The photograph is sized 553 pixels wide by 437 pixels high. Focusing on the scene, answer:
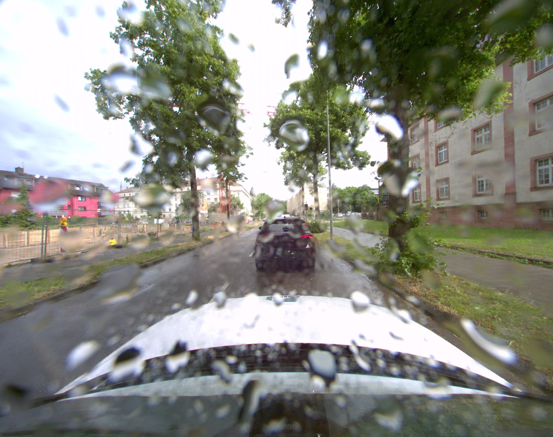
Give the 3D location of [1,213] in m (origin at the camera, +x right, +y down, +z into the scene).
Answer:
(-48.75, -0.62, 36.19)

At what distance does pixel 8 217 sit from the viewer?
120ft

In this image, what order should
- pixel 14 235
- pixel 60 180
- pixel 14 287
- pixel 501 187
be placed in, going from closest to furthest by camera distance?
pixel 14 287, pixel 501 187, pixel 14 235, pixel 60 180

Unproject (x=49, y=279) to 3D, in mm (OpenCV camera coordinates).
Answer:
(-5892, 1562, 5281)

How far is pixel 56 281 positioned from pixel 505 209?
22782mm

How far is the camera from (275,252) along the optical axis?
17.9 feet

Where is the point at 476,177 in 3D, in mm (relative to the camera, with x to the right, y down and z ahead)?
(15336, -3069, 16202)

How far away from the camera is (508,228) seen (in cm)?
1229

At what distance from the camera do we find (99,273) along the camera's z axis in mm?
5759

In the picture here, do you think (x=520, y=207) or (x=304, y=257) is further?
(x=520, y=207)

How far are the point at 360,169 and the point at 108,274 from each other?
56.9ft

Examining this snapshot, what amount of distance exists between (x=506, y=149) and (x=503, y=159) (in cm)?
65

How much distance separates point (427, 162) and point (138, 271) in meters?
25.7

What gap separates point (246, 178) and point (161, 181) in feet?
25.9

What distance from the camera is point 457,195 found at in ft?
58.8

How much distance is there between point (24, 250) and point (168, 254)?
35510 mm

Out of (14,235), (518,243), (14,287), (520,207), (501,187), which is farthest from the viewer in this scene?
(14,235)

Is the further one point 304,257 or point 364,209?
point 364,209

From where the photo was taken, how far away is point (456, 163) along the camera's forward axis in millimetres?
17882

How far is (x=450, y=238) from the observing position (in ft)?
29.5

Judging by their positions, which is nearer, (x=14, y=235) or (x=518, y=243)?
(x=518, y=243)

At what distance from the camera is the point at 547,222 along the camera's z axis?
11.8 meters

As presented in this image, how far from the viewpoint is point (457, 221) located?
1793 centimetres
